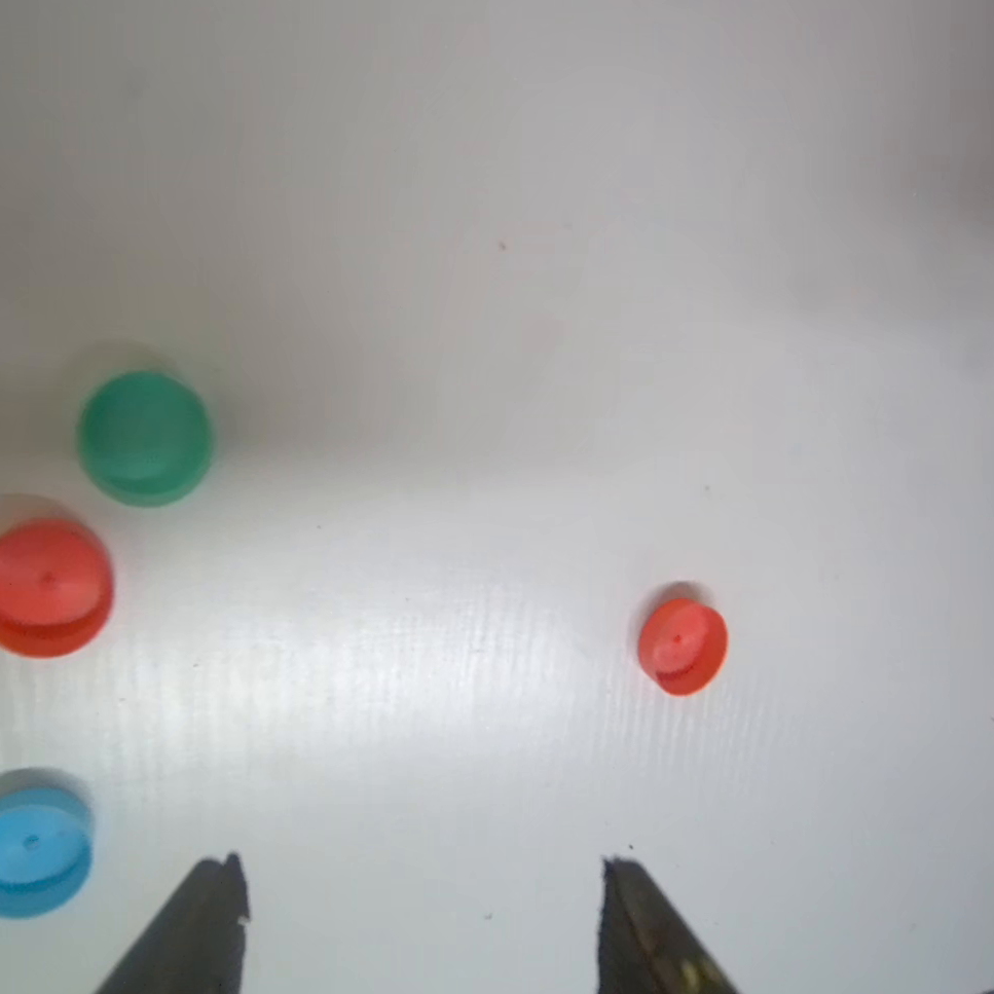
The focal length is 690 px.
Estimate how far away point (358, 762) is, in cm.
18.1
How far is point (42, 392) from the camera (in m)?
0.138
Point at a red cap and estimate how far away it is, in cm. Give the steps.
Location: (43, 579)
Opposite edges: (41, 520), (41, 657)
Size in pixels = 657 - 520 = 137 px
True size ≈ 2.7 cm
Depth = focal length * true size / size in pixels = 690 * 2.7 / 137 = 13.6 cm
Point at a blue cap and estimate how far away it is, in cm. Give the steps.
Location: (29, 853)
Opposite edges: (25, 789), (25, 916)
Size in pixels = 916 - 789 = 127 px
True size ≈ 2.8 cm
Depth = focal length * true size / size in pixels = 690 * 2.8 / 127 = 15.2 cm
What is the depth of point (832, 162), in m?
0.190
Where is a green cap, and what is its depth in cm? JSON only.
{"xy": [146, 425], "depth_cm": 14.4}
